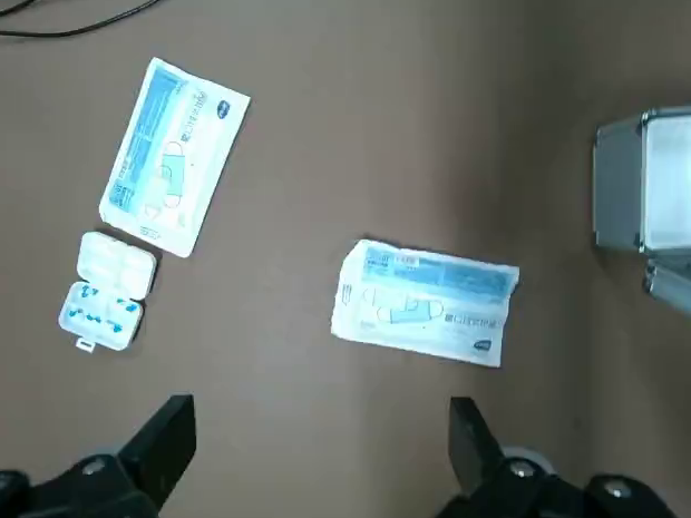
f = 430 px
Operator: What's the depth of the surface at (x=9, y=423) in this frame (cm)? A rough figure will do. Leave out the unit.
Robot: 67
Operator: Along the viewing direction, how far away is the surface at (x=210, y=176) (cm)? A rough figure will do. Leave out the unit.
Robot: 61
Operator: How far does the surface at (x=386, y=71) lie from the point of view of this shot (cm)? A rough figure will do. Leave out the unit.
Robot: 58
Operator: How much distance lies between the surface at (x=386, y=71) and the surface at (x=9, y=423), point to point (cm)? A rough figure will do. Leave out the unit.
Robot: 78
Operator: How far back from the lens is the surface at (x=143, y=257) (cm)? A rough figure will do. Leave out the unit.
Robot: 62
Operator: Is it the surface at (x=497, y=388) or the surface at (x=642, y=212) that's farther from the camera?
Robot: surface at (x=497, y=388)
Operator: What's the z-distance of the surface at (x=368, y=318) from the camera (cm)? A rough figure will do. Leave out the unit.
Robot: 61
